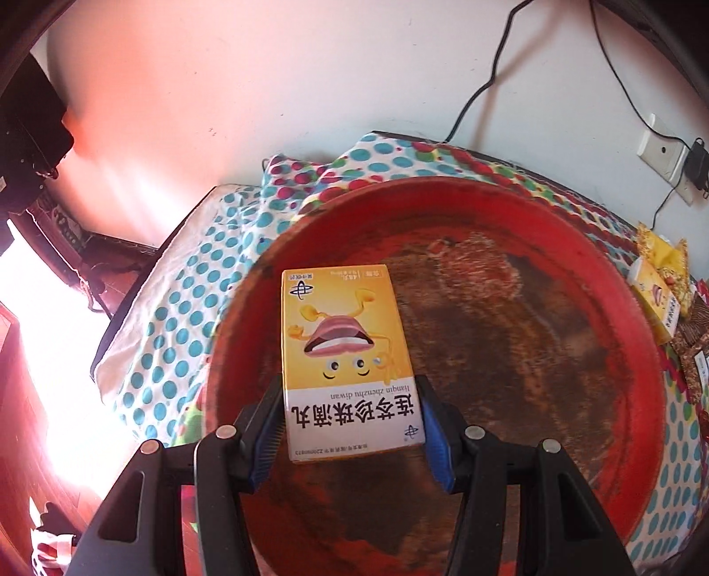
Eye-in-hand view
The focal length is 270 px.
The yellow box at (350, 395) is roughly 0.051 metres across.
